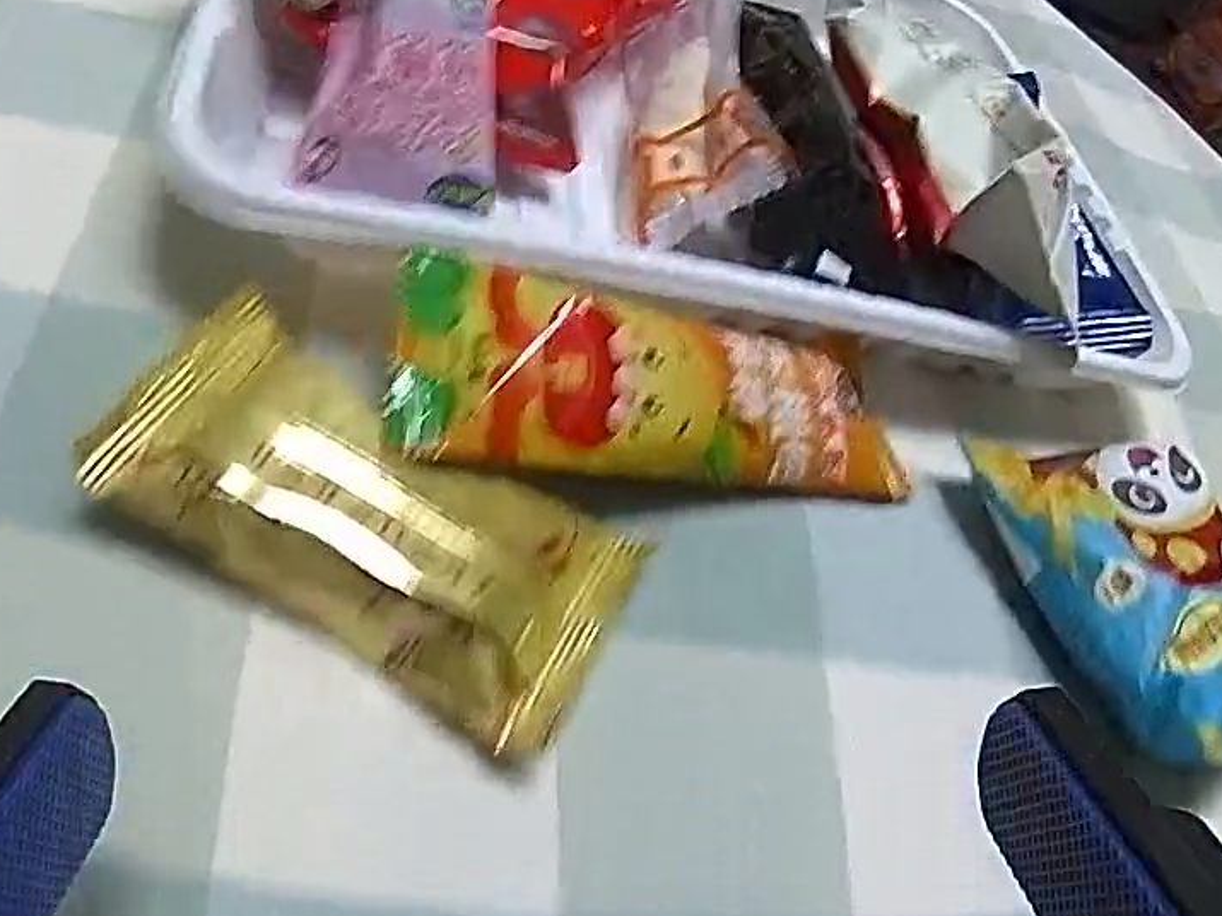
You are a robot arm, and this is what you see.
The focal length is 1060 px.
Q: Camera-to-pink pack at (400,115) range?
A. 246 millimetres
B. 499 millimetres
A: A
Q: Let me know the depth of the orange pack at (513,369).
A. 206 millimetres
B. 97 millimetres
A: A
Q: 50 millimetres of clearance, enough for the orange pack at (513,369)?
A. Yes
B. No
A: A
